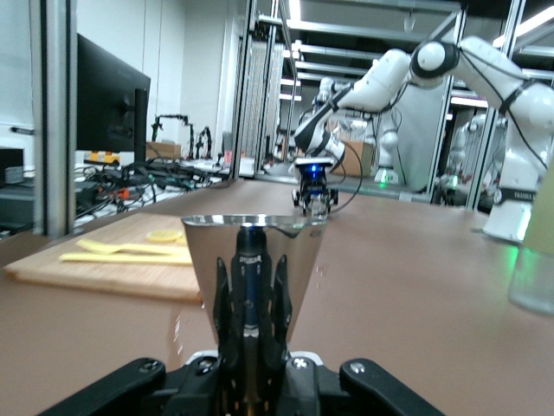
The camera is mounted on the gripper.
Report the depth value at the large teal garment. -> There isn't a large teal garment in this view.
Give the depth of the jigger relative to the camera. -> 9.7 cm
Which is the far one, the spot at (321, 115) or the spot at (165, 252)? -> The spot at (321, 115)
